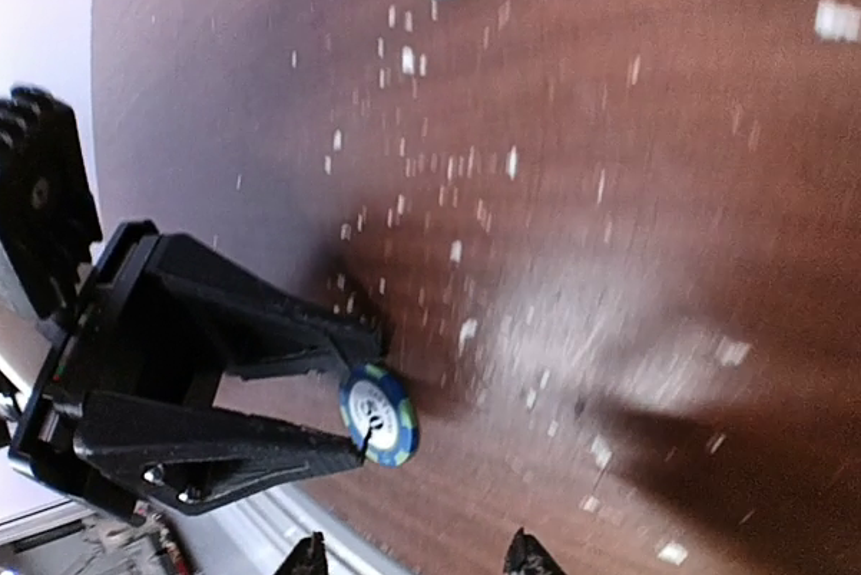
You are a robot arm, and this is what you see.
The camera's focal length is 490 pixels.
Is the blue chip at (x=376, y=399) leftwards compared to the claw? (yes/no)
Yes
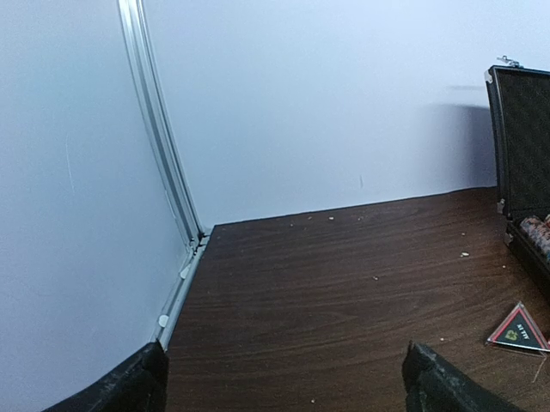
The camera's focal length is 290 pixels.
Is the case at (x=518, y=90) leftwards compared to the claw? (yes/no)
No
